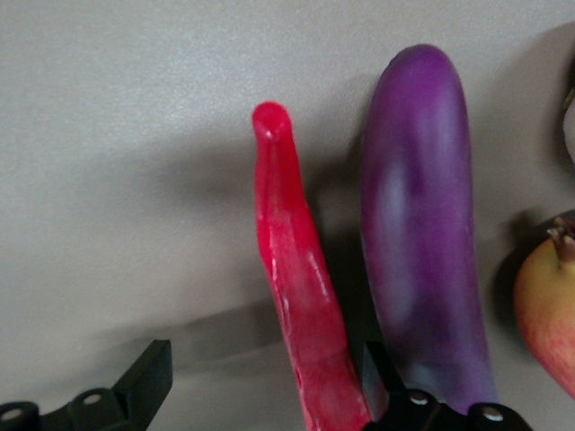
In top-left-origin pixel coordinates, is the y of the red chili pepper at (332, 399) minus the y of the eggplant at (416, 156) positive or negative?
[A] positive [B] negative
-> A
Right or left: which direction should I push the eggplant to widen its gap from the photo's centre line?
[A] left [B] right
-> B
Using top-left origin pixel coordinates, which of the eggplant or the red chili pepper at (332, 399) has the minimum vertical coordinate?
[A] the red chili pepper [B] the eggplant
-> B
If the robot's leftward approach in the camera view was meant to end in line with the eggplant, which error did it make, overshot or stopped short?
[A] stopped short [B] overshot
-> B
